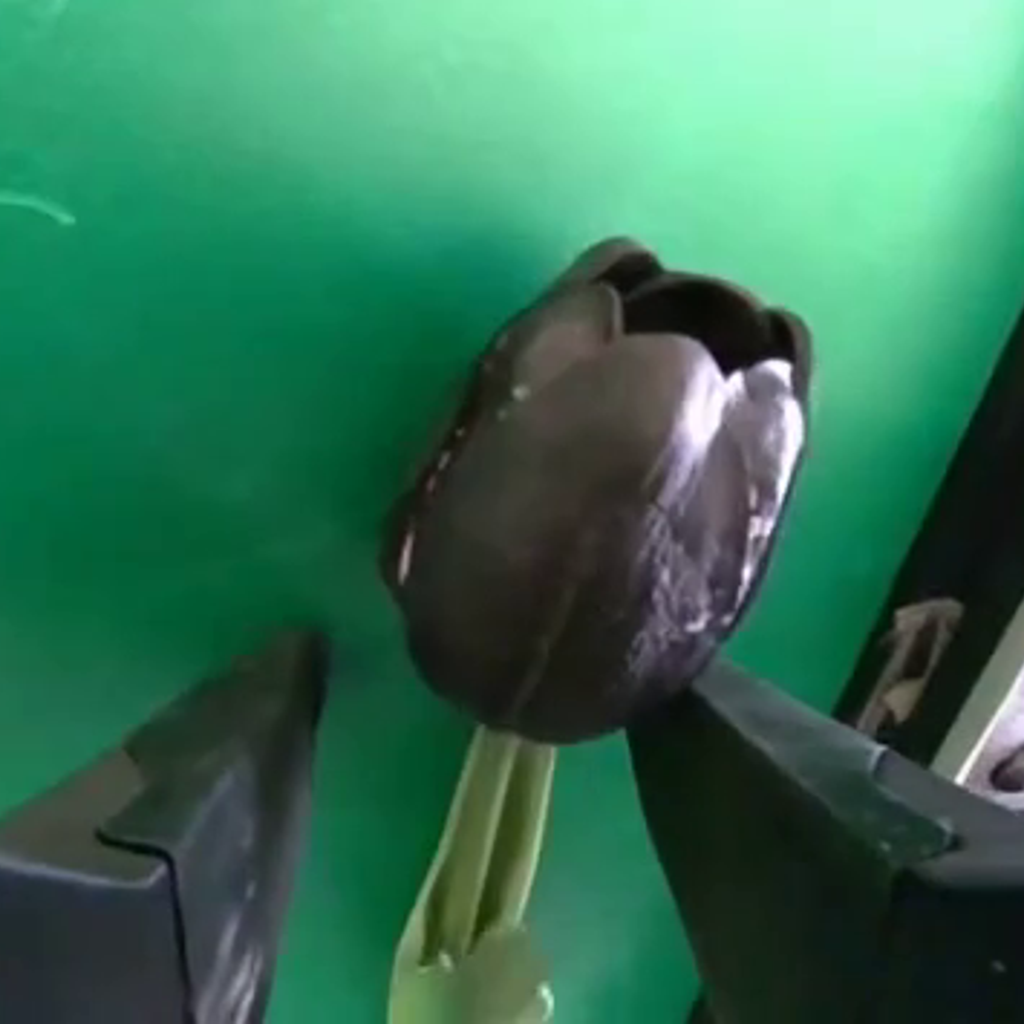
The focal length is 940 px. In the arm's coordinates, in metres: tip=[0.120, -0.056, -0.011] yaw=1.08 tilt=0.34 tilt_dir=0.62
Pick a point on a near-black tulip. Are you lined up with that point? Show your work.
Near-black tulip: at (604, 520)
Spot straight below the gripper: (461, 655)
Gap right in the picture ~ -0.003 m
Gap up in the picture ~ 0.036 m
Picture right, in the arm's axes = (cos(yaw), sin(yaw)) = (cos(1.08), sin(1.08)) = (0.471, 0.882)
Picture up, in the arm's axes = (-sin(yaw), cos(yaw)) = (-0.882, 0.471)
Move = gap right * picture right + gap up * picture up = -0.003 * (0.471, 0.882) + 0.036 * (-0.882, 0.471) = (-0.033, 0.014) m
Goal = tip + move = (0.120, -0.056) + (-0.033, 0.014) = (0.087, -0.042) m
Length of the move = sqrt((-0.033)**2 + 0.014**2) = 0.036 m
Lined up (within 0.02 m)? 0.036 >= 0.02, so no
